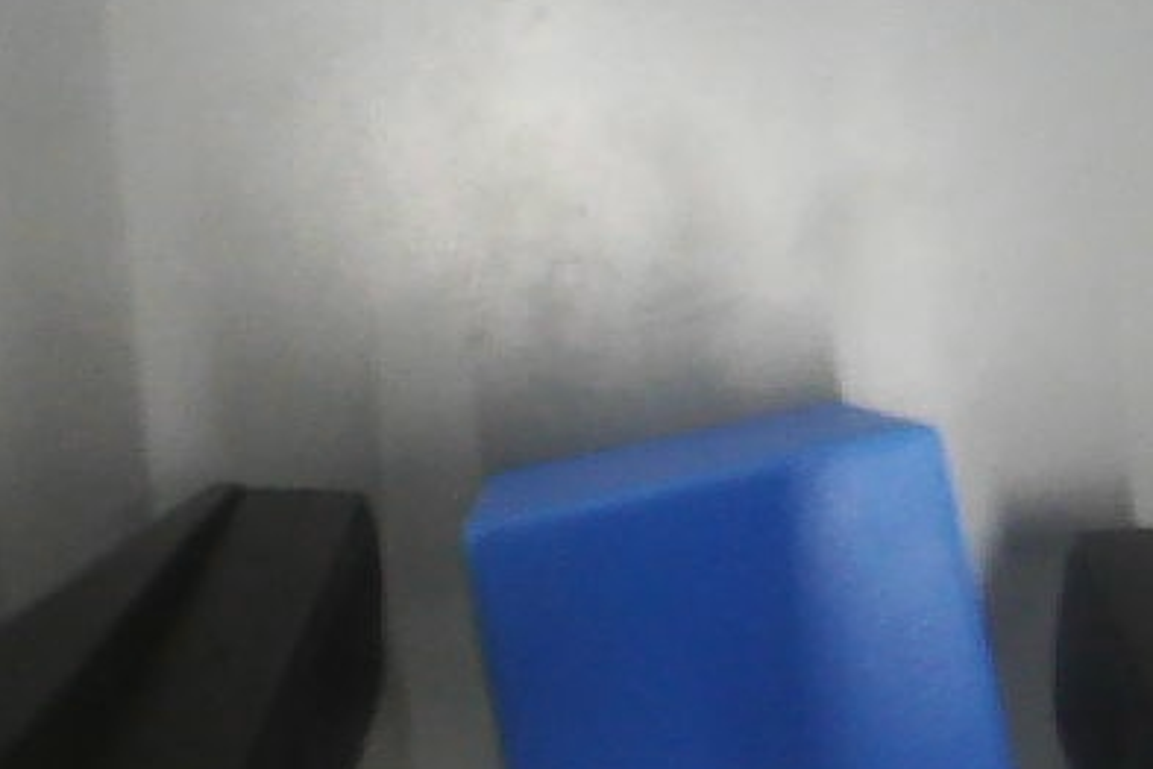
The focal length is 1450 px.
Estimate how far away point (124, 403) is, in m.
0.135
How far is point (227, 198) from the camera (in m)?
0.137
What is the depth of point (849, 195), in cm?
13.9
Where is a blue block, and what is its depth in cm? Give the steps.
Pixel: (749, 700)
Endpoints: (505, 756), (987, 652)
Span in the image = √((987 − 505)² + (756 − 652)²) = 493 px
Actual span ≈ 3.6 cm
Distance from the camera = focal length × actual span / span in the image = 1450 × 3.6 / 493 = 10.6 cm
